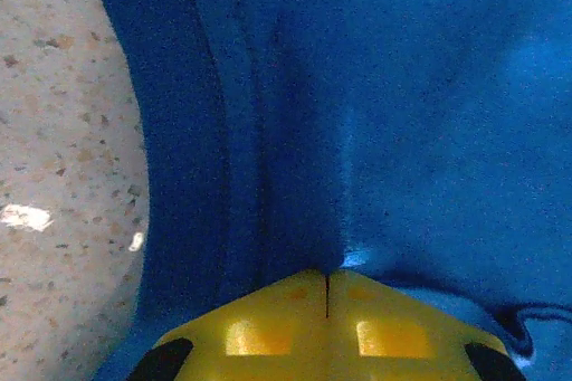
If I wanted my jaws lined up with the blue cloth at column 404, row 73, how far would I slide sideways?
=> 1.8 centimetres to the right
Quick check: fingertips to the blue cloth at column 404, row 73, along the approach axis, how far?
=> 3.1 centimetres
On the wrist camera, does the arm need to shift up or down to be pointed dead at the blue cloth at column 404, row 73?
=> up
